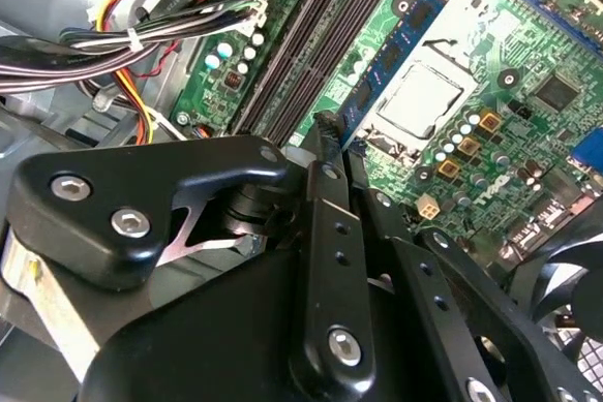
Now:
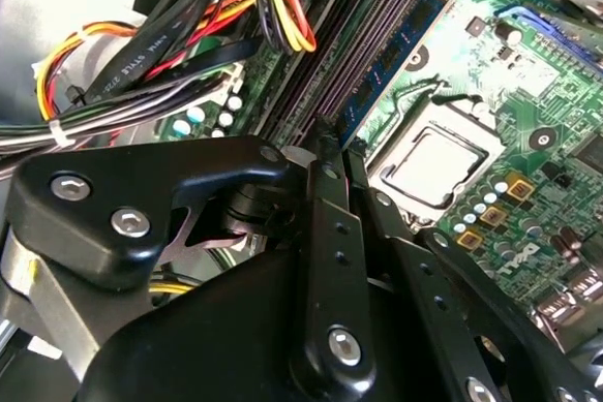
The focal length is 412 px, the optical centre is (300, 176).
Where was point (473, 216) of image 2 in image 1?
[451, 146]
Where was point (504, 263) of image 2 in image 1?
[479, 193]
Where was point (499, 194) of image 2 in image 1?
[473, 127]
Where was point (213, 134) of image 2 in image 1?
[238, 67]
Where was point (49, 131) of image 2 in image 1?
[126, 35]
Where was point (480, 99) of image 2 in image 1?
[456, 43]
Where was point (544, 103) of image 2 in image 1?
[508, 47]
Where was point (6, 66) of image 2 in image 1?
[63, 12]
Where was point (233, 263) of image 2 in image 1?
hidden
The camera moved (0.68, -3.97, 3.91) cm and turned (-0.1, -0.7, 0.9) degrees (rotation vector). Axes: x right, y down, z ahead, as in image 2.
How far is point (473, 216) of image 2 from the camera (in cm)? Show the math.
In image 1: (451, 146)
Lens distortion: small
Without the rotation = (451, 146) rotated by (0.1, 0.7, -0.9) degrees = (456, 143)
Shift in y = 143 − 216 = -73 px
Pixels from centre = 143 − 176 = -33 px
Depth = (focal length × move down − pixels from centre × move ahead) / shift = (412 × (-3.97) − (-33) × 3.91) / (-73) = (-1635.64 − (-129.03)) / (-73) = -1506.61 / (-73) = 20.6 cm
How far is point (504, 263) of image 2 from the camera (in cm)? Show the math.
In image 1: (479, 193)
Lens distortion: small
Without the rotation = (479, 193) rotated by (0.1, 0.7, -0.9) degrees = (485, 190)
Shift in y = 190 − 263 = -73 px
Pixels from centre = 190 − 176 = 14 px
Depth = (focal length × move down − pixels from centre × move ahead) / shift = (412 × (-3.97) − 14 × 3.91) / (-73) = (-1635.64 − 54.74) / (-73) = -1690.38 / (-73) = 23.2 cm
